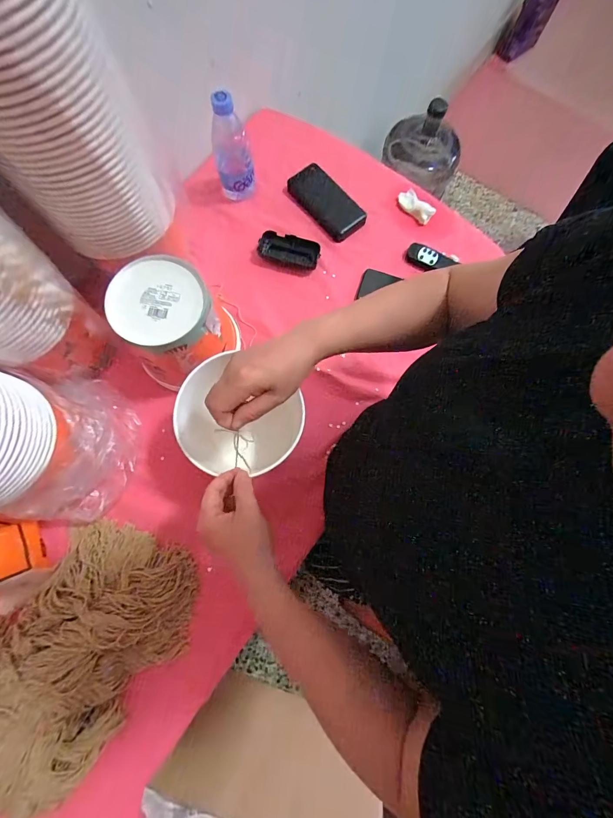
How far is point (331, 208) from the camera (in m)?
0.649
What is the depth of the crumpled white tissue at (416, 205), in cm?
67.9
